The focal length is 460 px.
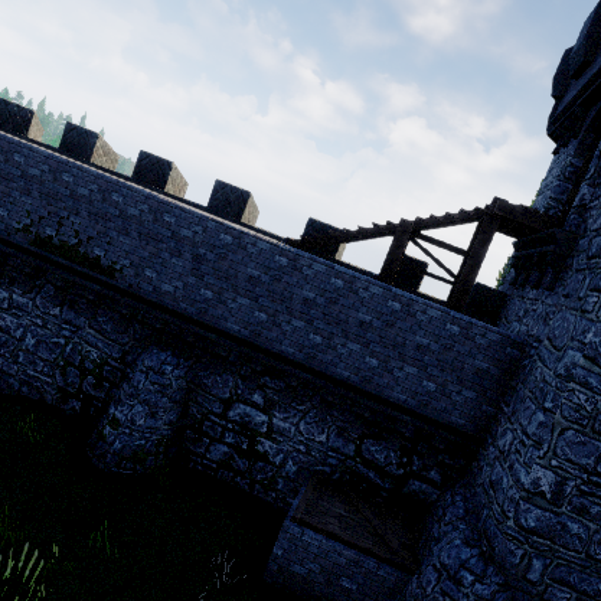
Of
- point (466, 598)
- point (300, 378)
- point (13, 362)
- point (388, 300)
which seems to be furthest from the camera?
point (13, 362)

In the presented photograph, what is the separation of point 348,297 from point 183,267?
14.1ft

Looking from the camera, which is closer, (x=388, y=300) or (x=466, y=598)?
(x=466, y=598)

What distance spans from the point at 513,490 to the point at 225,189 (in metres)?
12.9

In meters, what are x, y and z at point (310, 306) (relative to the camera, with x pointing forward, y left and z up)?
(11.52, -0.31, -0.15)

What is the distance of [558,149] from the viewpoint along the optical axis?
14949 mm

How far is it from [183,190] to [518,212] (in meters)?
12.4

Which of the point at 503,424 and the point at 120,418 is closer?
the point at 503,424

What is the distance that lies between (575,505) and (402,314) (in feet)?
17.3

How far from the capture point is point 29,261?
530 inches

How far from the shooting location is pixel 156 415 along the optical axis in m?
12.3

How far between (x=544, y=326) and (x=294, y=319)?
5843mm

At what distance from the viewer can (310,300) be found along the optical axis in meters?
11.5

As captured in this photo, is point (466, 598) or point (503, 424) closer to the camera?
point (466, 598)

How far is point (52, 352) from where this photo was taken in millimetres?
13954

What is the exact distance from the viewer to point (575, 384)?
734 cm

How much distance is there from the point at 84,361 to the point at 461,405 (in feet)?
33.8

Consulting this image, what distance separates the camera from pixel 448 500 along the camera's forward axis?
10.2 meters

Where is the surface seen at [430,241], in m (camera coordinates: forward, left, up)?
(12.99, -3.81, 1.71)

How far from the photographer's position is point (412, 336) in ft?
35.9

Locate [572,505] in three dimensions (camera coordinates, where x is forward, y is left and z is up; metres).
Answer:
(7.39, -4.69, -3.53)

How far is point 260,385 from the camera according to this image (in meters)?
12.5

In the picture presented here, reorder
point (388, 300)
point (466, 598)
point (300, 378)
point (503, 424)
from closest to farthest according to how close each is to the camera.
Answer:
1. point (466, 598)
2. point (503, 424)
3. point (388, 300)
4. point (300, 378)
